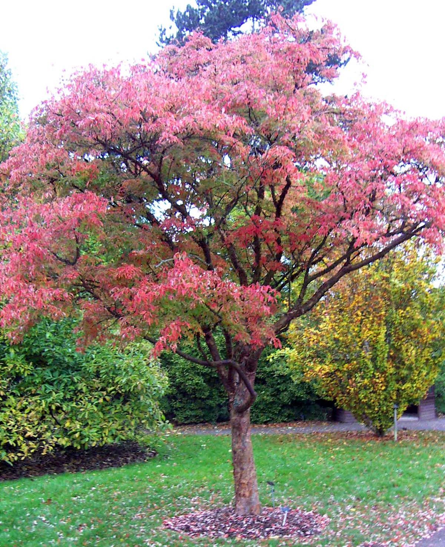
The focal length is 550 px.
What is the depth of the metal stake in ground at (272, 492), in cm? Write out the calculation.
Endpoints: (268, 480), (274, 507)
Actual span ≈ 30.2 cm
Apparent span = √((274 − 268)² + (507 − 480)²) = 28 px
Distance = focal length × actual span ÷ apparent span = 550 × 30.2 ÷ 28 = 593.2 cm
